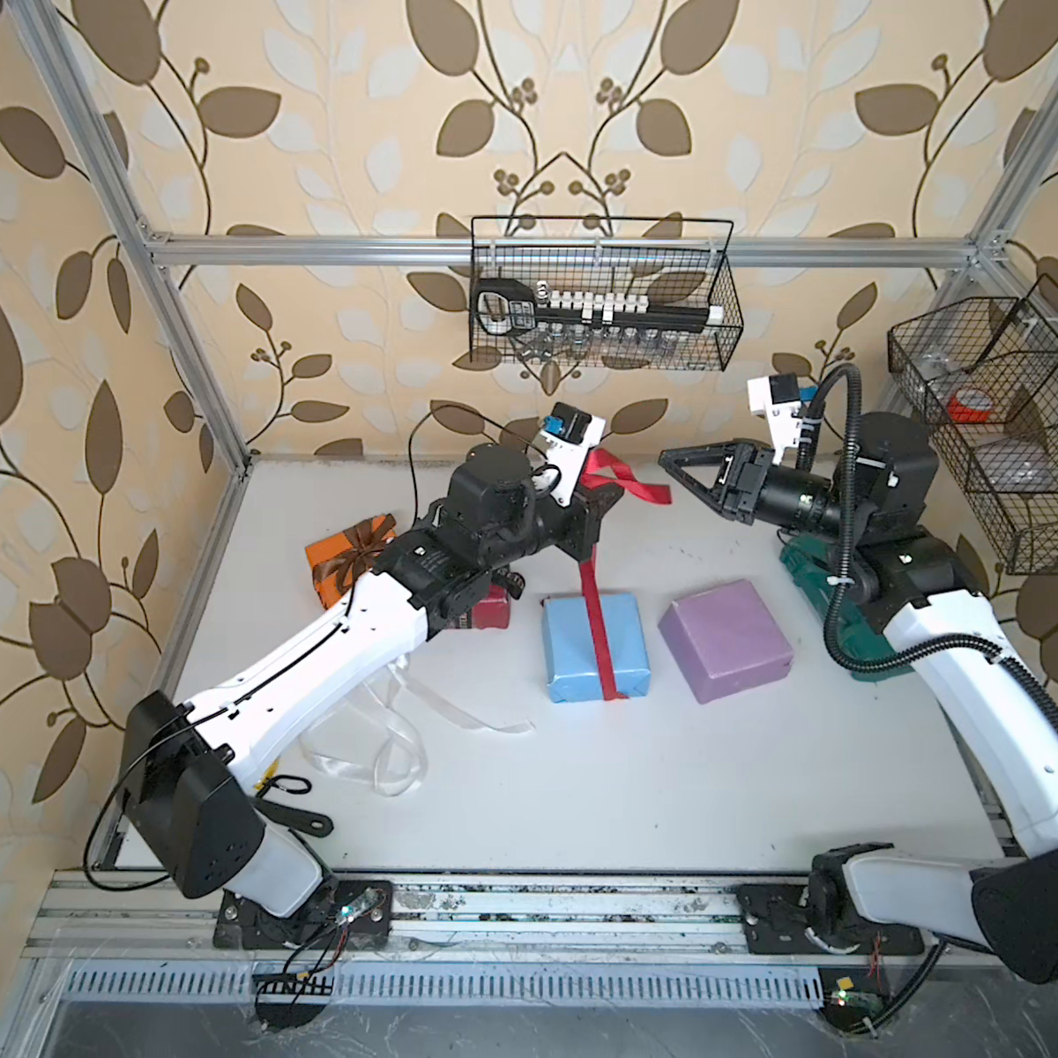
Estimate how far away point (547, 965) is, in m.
0.723
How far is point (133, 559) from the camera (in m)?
0.944
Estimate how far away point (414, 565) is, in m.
0.544
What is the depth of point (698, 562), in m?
1.075
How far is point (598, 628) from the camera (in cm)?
78.8
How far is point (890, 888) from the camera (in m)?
0.590
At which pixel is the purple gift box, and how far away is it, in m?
(724, 639), 0.899 m
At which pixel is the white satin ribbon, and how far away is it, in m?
(398, 760), 0.870 m
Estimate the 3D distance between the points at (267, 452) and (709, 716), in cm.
92.8
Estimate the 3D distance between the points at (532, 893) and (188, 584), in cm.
74.7
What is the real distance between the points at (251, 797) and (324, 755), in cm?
10.1
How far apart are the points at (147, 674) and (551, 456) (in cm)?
75.5
